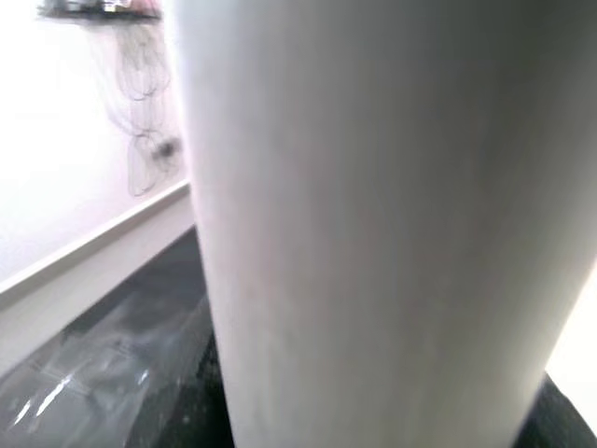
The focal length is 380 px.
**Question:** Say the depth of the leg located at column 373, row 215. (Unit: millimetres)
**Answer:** 49

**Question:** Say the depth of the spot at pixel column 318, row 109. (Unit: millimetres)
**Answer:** 47

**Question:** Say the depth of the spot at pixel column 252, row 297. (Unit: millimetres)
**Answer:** 62

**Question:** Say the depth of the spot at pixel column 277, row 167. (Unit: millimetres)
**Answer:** 52

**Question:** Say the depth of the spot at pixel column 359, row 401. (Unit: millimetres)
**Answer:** 66

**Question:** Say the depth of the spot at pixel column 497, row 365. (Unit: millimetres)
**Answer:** 64

